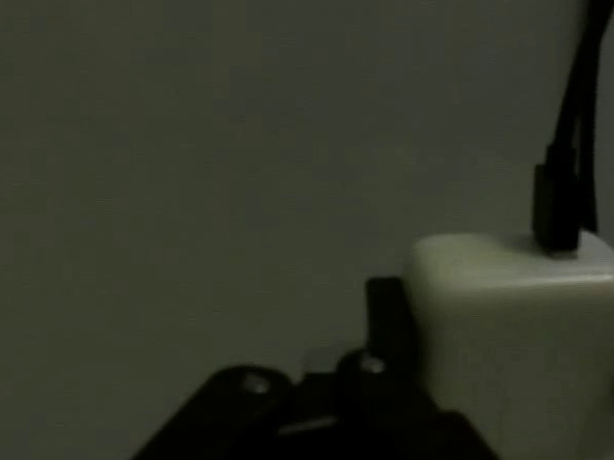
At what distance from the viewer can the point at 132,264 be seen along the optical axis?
19.5cm

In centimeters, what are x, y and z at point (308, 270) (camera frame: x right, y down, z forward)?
(0.1, 1.1, 19.6)

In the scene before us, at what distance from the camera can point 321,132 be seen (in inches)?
7.28

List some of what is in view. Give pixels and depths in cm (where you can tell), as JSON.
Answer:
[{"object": "black charging cable", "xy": [599, 10]}, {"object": "white charger block", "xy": [525, 383], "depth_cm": 14.7}]

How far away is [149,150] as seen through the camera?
0.185 metres

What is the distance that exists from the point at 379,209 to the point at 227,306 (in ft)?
0.152

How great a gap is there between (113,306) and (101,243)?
0.017 meters

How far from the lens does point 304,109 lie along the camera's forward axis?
0.600ft

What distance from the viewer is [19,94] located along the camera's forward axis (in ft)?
0.593

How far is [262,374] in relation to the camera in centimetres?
12.0

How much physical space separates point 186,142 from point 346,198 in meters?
0.041

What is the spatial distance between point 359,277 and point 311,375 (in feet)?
0.226

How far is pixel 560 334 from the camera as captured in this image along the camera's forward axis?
14.3 centimetres

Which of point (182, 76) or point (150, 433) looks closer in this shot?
point (182, 76)

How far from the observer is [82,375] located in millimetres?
204

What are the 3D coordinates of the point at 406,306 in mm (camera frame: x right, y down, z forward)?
(20, 15, 149)
